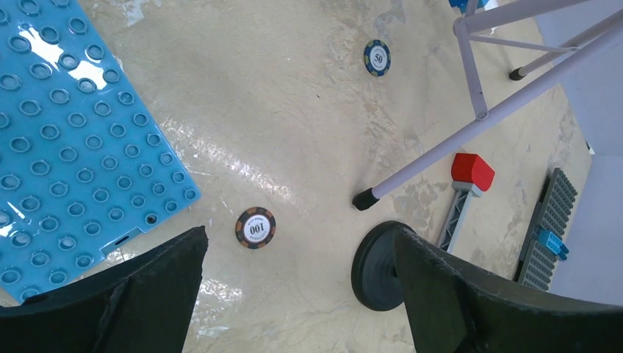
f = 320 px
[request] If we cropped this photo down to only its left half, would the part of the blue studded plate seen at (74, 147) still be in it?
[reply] yes
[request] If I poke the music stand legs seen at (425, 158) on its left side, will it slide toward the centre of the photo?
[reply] no
